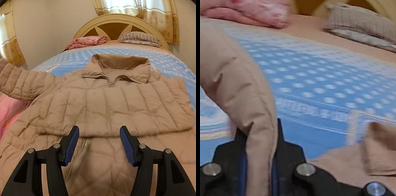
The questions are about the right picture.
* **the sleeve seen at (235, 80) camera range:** 10.9 cm
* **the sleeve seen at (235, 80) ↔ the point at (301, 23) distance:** 146.0 cm
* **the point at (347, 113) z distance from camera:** 67.2 cm
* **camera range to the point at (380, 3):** 161.6 cm
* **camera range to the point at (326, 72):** 88.7 cm
